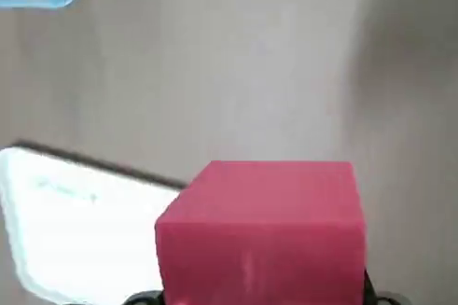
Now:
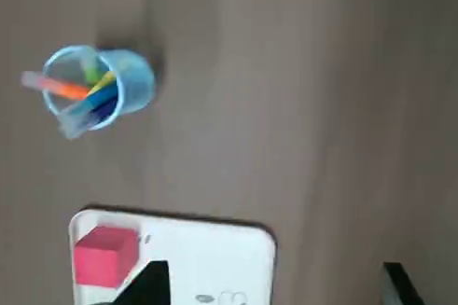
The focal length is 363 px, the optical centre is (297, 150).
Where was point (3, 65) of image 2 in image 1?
out of view
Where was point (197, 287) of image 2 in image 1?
hidden
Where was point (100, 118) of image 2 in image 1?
out of view
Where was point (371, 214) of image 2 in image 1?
[430, 212]
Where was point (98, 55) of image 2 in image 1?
out of view
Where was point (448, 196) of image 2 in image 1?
out of view
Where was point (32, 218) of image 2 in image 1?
out of view
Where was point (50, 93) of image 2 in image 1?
out of view
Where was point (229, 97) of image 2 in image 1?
out of view
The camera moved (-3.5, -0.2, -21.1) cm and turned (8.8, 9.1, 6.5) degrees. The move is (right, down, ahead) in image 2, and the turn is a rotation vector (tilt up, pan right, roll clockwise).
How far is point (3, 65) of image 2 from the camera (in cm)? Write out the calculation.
Match in image 1: out of view, so can't triangulate
Depth by eye ≈ 48.0 cm
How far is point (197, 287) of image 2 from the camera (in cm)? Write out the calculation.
Match in image 1: hidden, so can't triangulate
Depth by eye ≈ 56.6 cm
